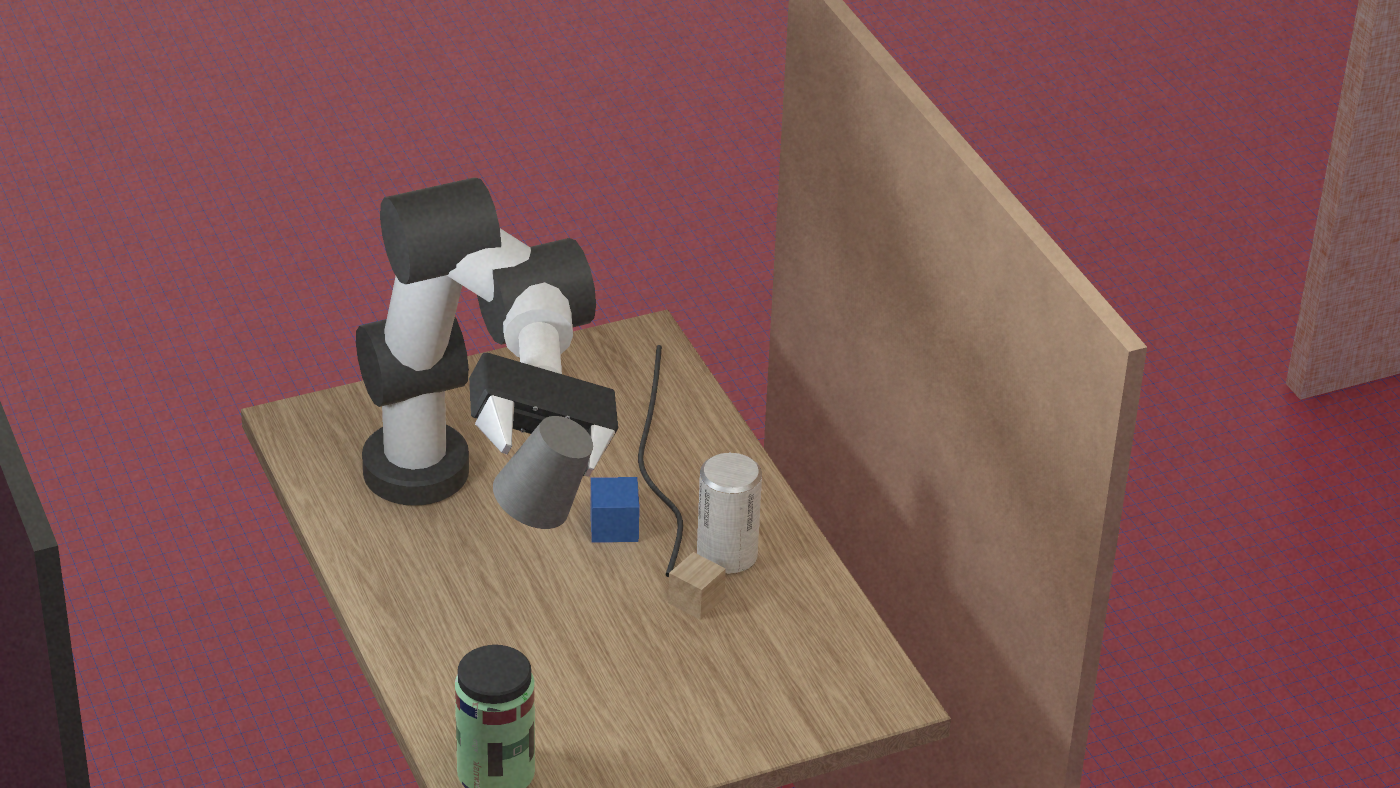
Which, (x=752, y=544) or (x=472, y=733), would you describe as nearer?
(x=472, y=733)

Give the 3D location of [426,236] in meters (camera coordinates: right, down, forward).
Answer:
(-0.272, -0.156, 3.030)

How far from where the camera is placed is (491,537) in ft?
10.903

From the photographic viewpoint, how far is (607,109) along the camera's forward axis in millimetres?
5334

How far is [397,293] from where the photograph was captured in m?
3.160

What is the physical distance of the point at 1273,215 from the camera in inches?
202.42

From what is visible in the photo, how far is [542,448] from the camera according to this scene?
287.2 cm

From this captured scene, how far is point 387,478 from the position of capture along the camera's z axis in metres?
3.344

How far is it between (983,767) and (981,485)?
1.204ft

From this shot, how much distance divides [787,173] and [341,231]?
1.591 m

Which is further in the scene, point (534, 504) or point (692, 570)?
point (692, 570)

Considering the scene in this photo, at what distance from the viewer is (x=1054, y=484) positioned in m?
3.109

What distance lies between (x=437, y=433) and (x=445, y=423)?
0.027m

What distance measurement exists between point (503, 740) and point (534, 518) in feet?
0.748

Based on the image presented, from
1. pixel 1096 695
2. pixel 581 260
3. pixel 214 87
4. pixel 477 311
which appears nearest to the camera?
pixel 581 260

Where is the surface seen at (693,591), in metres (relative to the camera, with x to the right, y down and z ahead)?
(-0.007, 0.208, 3.213)

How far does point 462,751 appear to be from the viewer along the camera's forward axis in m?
2.992
